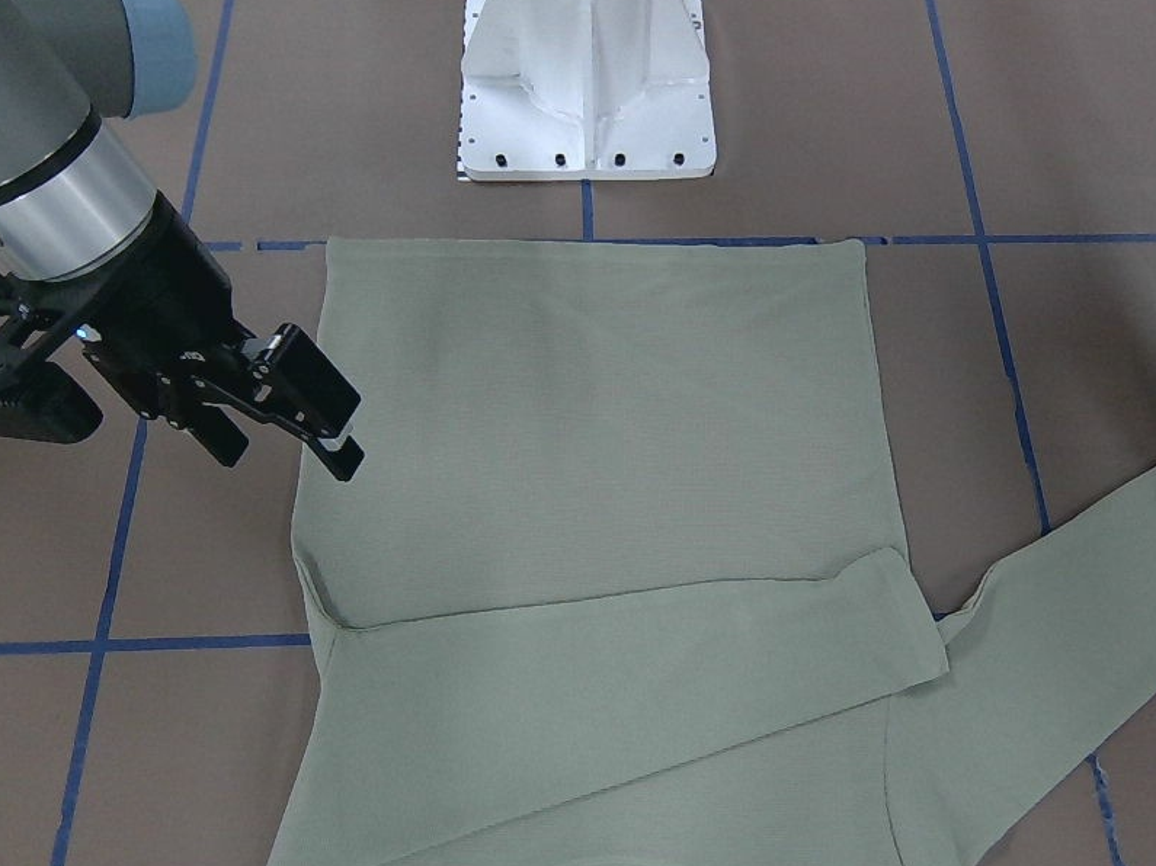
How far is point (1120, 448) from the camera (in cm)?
92.8
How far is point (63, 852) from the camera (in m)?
0.748
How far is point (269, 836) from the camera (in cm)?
75.2
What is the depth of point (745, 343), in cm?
95.9
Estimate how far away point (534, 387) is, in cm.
92.6
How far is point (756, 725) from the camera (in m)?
0.799
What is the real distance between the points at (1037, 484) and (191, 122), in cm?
91.8
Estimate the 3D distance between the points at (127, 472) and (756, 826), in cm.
61.5
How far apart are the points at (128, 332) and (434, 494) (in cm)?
41.9
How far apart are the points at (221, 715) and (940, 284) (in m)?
0.766
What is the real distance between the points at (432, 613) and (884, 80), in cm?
76.7
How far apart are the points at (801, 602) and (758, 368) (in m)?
0.235
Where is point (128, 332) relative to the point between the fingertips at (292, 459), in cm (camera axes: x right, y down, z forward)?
-2.9, -5.5, -12.9
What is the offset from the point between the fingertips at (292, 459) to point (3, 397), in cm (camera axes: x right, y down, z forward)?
-5.5, -1.9, -17.8
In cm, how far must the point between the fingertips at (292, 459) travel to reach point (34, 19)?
25.3
